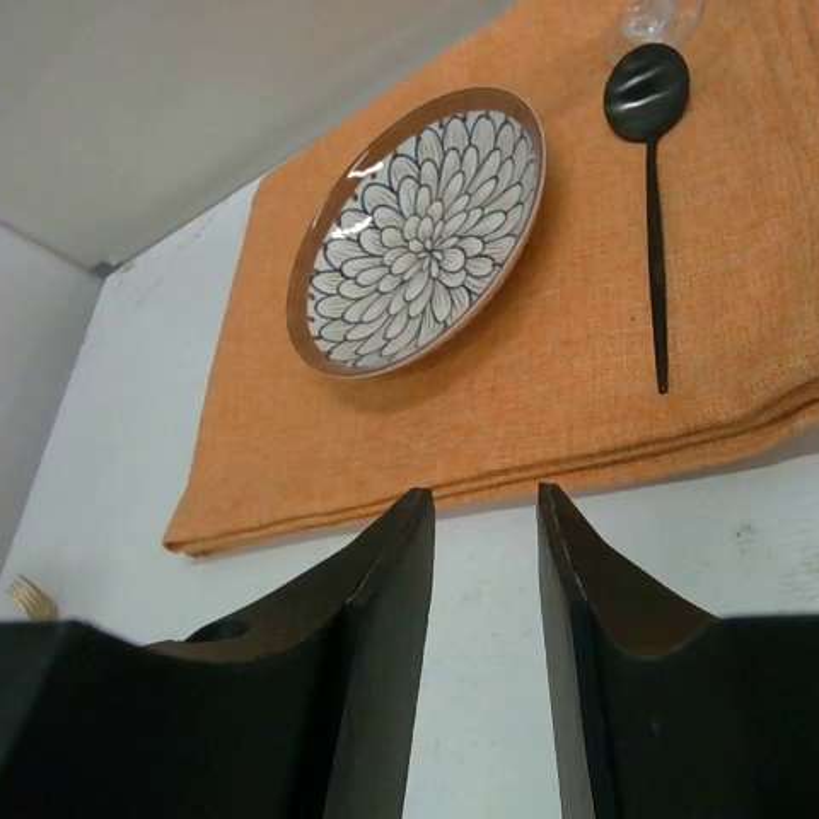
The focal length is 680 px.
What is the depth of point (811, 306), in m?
0.25
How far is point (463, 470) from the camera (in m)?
0.33
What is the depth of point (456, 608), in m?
0.33
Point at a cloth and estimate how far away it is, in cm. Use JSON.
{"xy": [522, 412], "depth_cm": 33.3}
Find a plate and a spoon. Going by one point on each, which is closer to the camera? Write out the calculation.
Plate: pixel (417, 231), depth ≈ 44.8 cm
Spoon: pixel (654, 224), depth ≈ 33.6 cm
Comparison: 33.6 < 44.8
Answer: spoon
